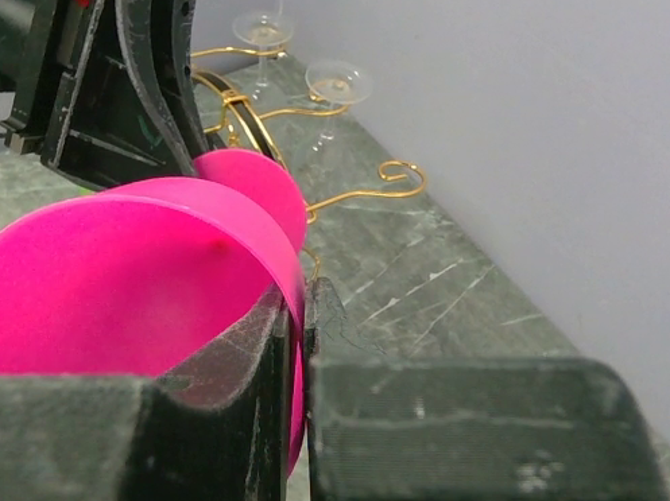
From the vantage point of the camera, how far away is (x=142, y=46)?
0.24 m

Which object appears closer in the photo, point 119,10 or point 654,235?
point 119,10

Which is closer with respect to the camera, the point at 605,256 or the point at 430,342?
the point at 605,256

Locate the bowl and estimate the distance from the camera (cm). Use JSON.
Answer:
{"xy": [113, 279], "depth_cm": 16.4}

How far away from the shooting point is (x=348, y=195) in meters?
0.78

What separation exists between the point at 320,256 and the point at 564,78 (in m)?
0.37

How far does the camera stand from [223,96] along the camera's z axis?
46.4 centimetres

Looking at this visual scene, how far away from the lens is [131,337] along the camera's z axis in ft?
0.56

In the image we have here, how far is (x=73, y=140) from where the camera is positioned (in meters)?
0.25

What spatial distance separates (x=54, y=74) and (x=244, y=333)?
0.21m

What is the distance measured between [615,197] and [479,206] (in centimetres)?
20.6

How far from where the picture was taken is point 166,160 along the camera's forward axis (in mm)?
253

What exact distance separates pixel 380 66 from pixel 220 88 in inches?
14.51

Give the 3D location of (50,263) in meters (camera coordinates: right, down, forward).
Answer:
(-0.079, 0.003, 0.145)

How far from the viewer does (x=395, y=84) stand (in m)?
0.77

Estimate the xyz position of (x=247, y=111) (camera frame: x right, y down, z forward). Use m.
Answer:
(-0.078, -0.124, 0.463)

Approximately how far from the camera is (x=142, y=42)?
0.23m

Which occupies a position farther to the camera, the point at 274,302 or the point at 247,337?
the point at 274,302
